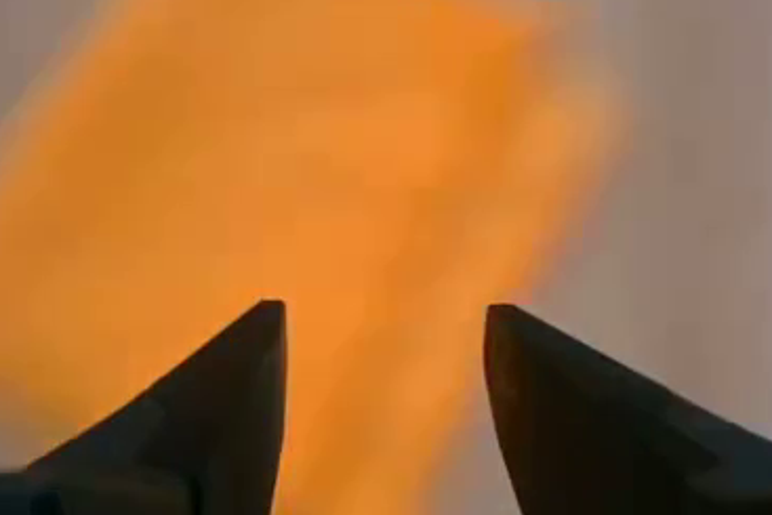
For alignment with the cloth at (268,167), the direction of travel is left.
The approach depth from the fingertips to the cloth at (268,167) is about 13.5 centimeters.
